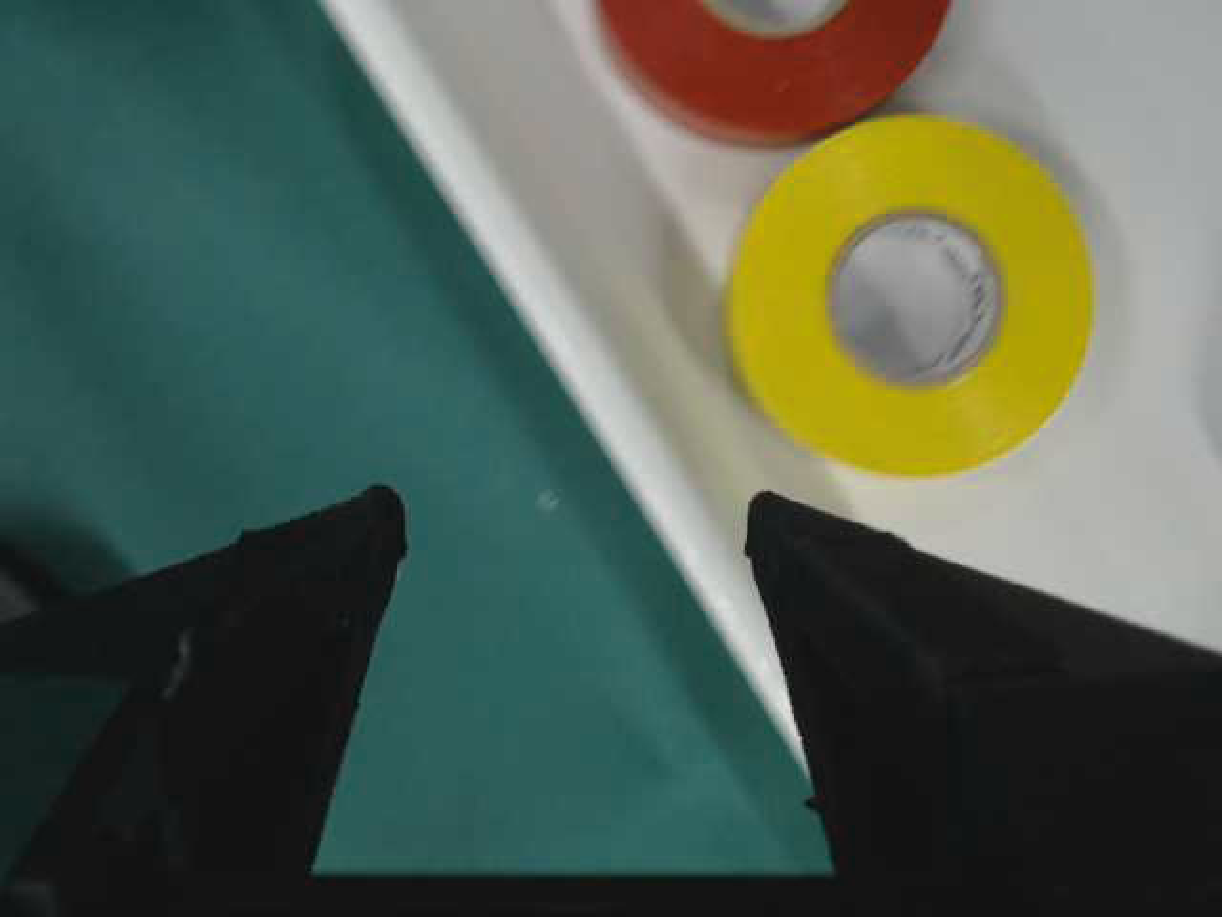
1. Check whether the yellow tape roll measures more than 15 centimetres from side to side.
No
